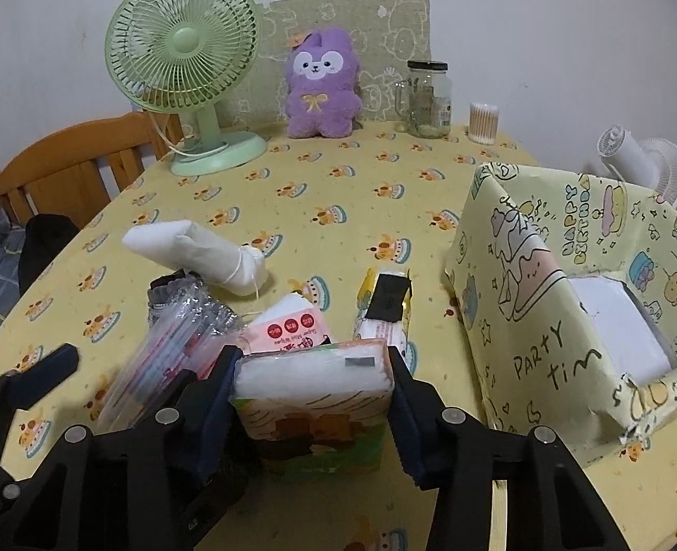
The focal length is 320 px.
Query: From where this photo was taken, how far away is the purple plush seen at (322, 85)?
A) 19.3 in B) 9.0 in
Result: A
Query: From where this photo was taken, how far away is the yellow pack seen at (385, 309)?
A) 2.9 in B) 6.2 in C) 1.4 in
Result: B
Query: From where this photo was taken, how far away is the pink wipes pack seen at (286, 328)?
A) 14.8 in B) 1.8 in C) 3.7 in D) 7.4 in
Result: D
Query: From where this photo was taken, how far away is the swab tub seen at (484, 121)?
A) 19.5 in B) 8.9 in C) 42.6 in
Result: A
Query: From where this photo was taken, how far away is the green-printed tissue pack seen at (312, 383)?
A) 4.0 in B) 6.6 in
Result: A
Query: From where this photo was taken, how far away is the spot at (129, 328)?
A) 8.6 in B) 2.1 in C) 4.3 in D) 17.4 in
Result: A
